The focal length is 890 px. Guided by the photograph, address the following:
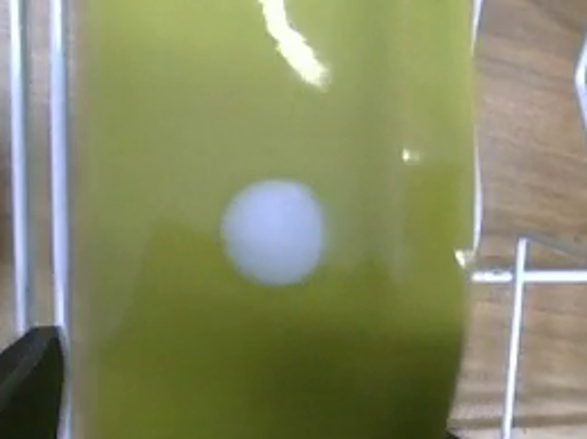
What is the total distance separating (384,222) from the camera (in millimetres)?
81

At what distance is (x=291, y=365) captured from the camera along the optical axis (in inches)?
3.27

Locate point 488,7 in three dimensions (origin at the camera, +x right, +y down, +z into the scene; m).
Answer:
(0.058, -0.063, 0.272)

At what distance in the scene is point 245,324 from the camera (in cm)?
8.3

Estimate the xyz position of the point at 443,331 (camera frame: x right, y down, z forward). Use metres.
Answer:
(0.014, 0.010, 0.084)

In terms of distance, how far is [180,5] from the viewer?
0.080 meters

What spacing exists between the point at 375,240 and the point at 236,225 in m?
0.013

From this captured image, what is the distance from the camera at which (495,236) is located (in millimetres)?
281

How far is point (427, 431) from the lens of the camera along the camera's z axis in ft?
0.280

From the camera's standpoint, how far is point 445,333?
8.4cm

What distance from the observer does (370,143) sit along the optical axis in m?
0.080

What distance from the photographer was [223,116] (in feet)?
0.264

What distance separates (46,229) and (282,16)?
7.37 inches

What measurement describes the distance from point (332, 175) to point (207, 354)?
2.1 centimetres

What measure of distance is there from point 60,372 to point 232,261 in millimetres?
71

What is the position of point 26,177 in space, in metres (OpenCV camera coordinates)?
(-0.076, -0.012, 0.249)

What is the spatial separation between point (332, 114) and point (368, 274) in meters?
0.015
